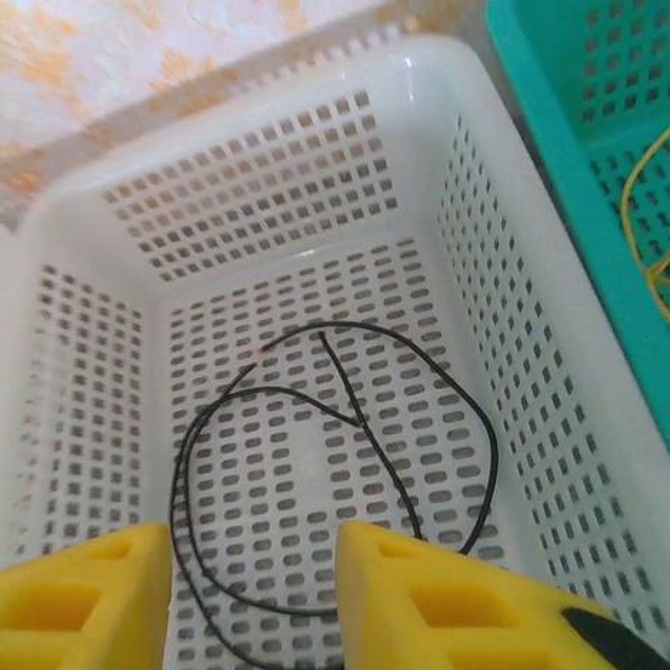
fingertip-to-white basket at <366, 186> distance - 274 millimetres
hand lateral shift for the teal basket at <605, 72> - Right by 187 millimetres
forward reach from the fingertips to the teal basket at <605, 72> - 258 millimetres
